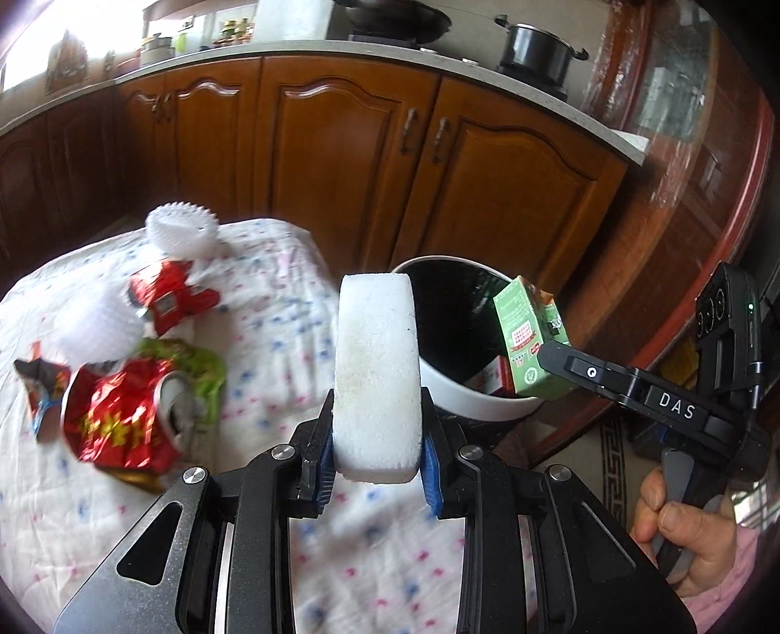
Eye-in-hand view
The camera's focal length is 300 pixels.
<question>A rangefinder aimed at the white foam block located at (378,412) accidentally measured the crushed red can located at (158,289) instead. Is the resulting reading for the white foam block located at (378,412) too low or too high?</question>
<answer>too high</answer>
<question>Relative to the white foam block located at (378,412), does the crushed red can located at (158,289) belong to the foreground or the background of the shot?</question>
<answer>the background</answer>
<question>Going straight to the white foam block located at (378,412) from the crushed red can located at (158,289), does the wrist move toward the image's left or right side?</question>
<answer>right</answer>
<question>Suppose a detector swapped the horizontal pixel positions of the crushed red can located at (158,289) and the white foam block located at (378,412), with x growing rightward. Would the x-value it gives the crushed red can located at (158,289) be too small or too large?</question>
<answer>too large</answer>
